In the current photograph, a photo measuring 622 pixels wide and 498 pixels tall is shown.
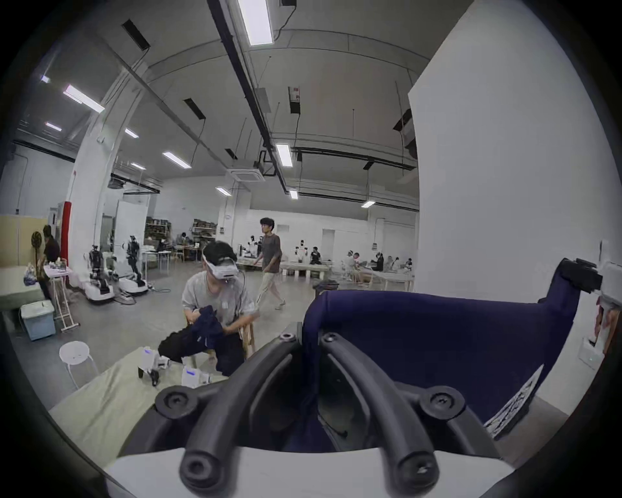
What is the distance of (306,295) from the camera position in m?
5.05

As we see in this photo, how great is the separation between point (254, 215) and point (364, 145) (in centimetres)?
617.5

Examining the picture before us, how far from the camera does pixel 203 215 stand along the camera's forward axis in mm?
8909

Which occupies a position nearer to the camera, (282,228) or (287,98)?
(287,98)

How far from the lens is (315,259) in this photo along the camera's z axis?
8.92 m

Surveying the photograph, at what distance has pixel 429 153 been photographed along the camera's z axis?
3.928 ft

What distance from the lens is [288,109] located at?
14.784 feet

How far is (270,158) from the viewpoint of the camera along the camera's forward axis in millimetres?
4597

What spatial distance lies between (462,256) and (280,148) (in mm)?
4011

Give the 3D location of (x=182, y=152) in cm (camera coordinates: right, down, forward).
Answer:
(-602.2, -452.5, 642.9)

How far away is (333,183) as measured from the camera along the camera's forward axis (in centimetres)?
969.9

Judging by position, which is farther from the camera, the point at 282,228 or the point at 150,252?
the point at 282,228

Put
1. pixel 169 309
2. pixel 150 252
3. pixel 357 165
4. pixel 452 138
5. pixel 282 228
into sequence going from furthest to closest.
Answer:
pixel 282 228 → pixel 357 165 → pixel 150 252 → pixel 169 309 → pixel 452 138

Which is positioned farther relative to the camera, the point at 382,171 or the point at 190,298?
the point at 382,171

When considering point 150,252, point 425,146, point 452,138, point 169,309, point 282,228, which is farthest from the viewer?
point 282,228

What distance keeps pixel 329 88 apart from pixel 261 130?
2.24 meters

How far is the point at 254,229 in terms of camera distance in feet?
29.79

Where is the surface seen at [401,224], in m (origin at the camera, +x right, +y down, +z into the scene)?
(4.947, -1.359, 9.300)

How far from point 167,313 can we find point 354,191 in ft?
31.55

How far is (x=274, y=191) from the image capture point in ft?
29.84

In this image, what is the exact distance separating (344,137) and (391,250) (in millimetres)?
6029

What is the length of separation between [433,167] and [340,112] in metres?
4.75

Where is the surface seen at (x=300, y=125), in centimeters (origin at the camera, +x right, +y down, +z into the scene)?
(-37.2, -421.4, 535.5)
